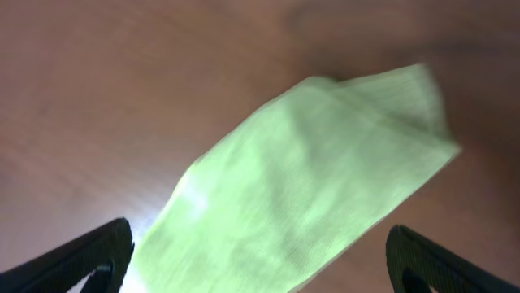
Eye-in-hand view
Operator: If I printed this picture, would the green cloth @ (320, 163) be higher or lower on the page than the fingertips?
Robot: Higher
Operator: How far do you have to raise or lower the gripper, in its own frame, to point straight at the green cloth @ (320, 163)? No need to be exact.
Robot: 0.04 meters down
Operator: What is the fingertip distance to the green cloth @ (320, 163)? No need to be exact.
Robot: Around 0.16 meters
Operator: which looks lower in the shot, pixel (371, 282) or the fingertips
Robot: Pixel (371, 282)
